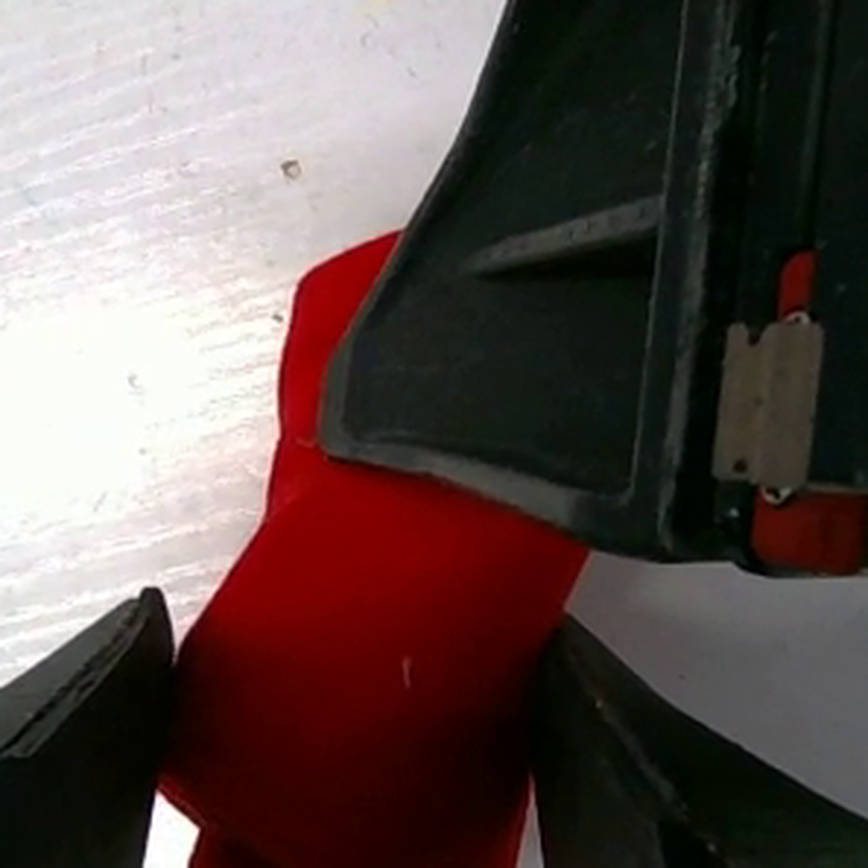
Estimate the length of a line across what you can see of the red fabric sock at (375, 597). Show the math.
True span ≈ 3.9 cm
Edge pixels: (236, 567), (550, 636)
Span in the image = √((550 - 236)² + (636 - 567)²) = 321 px
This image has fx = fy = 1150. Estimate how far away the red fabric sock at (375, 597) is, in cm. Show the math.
Depth = focal length × true span / span in the image = 1150 × 3.9 / 321 = 14.0 cm
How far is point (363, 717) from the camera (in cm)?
13.4
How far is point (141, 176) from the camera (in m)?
0.178
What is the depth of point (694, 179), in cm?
7.4
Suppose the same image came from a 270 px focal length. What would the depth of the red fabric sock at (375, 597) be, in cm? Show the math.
Depth = focal length × true span / span in the image = 270 × 3.9 / 321 = 3.3 cm
